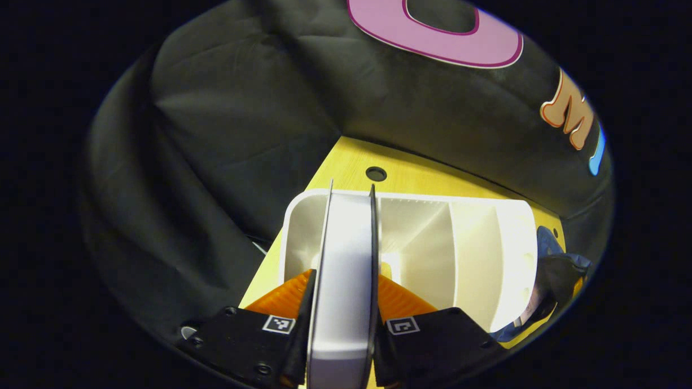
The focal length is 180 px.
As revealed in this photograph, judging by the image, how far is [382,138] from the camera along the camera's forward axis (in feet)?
1.438

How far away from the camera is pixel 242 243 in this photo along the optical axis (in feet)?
1.512

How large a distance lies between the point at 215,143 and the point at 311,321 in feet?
1.370

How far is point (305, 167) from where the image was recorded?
473 mm

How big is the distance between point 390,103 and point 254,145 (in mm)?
316

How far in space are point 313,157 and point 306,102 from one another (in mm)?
170

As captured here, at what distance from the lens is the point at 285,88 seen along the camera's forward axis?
29.4 centimetres

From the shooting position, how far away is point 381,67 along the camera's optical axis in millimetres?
234

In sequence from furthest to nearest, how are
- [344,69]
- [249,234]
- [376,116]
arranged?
[249,234]
[376,116]
[344,69]

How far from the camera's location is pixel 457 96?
0.227 m

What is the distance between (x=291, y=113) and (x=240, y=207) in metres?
0.319

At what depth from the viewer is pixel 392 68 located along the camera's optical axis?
22.7cm

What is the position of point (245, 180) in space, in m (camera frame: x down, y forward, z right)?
(-0.040, 0.412, -0.258)

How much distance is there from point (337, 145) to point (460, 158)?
32.9cm

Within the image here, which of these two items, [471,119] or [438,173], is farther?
[438,173]

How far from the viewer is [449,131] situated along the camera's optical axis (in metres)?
0.317

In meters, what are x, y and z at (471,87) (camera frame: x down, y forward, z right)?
(-0.204, 0.194, 0.212)

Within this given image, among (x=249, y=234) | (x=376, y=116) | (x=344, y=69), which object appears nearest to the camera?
(x=344, y=69)

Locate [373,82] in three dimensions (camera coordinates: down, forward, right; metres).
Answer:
(-0.234, 0.270, 0.053)

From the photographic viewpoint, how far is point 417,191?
1.349 feet

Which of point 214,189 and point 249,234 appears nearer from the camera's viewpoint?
point 214,189

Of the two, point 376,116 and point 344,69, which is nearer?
point 344,69
